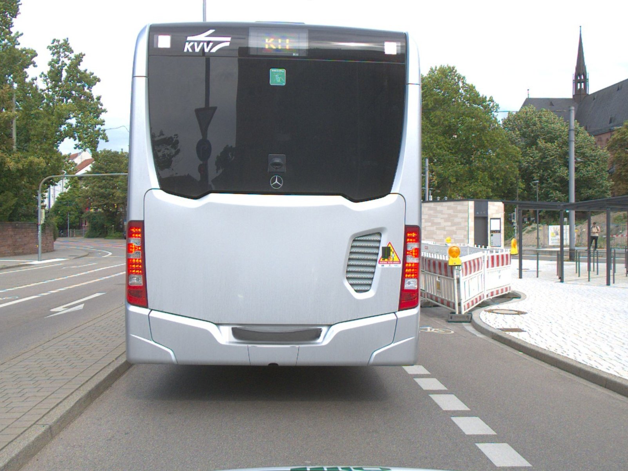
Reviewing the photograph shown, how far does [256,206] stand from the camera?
5.15m

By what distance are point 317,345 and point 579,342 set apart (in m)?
4.97

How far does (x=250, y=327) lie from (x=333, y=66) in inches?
85.9

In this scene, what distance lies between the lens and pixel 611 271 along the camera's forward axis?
23.4 m

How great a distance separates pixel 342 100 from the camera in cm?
523

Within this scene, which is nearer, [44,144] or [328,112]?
[328,112]

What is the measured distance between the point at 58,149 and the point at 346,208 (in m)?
46.2

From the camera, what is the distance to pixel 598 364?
23.5 ft

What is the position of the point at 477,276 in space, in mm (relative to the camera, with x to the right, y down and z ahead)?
(3296, 792, 12786)

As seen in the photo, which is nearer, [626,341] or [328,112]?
[328,112]

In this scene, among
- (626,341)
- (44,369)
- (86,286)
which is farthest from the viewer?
(86,286)

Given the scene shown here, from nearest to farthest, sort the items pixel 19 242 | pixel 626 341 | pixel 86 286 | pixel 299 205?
pixel 299 205
pixel 626 341
pixel 86 286
pixel 19 242

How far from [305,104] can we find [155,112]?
1210mm

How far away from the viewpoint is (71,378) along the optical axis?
6.07 m

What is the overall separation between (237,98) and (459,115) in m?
74.8

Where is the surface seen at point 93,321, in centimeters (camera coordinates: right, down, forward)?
(-354, 131, 1012)

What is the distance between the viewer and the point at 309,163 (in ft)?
16.9

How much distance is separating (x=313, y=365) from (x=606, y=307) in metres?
10.1

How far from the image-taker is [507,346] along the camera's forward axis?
872cm

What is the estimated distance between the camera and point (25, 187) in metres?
44.2

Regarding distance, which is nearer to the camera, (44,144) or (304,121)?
(304,121)

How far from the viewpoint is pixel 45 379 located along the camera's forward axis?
19.7 feet

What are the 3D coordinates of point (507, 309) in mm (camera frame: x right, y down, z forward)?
(3691, 1349, 12142)
